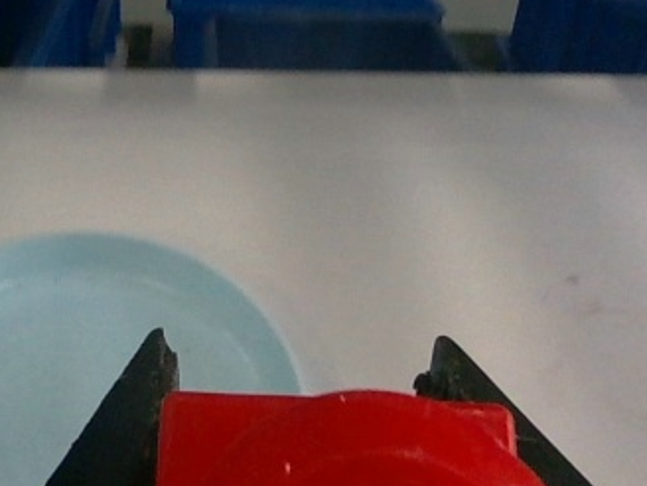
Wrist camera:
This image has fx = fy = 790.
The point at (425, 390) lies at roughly nine centimetres from the camera.
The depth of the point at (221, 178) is forty-two centimetres.
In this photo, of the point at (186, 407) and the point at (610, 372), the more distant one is the point at (610, 372).
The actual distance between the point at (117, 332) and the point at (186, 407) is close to twenty-seven centimetres.
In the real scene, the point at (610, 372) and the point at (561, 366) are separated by two centimetres, point to point.
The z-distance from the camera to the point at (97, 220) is thirty-eight centimetres.
